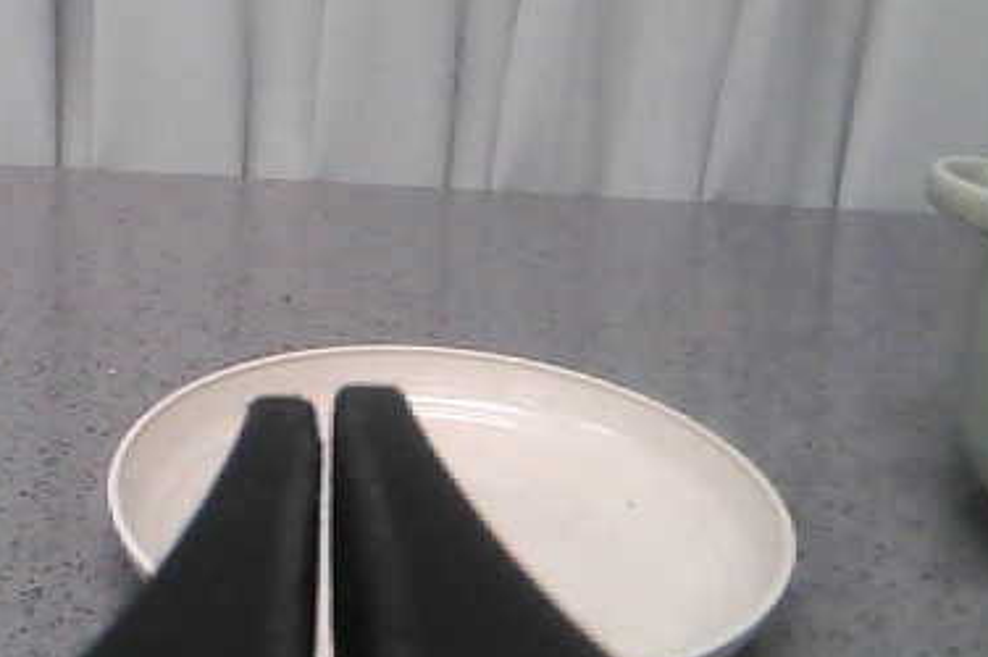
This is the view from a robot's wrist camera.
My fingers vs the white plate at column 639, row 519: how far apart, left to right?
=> 10.3 cm to the right
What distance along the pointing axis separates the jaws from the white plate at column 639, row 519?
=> approximately 23.3 cm
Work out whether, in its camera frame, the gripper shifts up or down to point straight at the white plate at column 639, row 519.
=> down
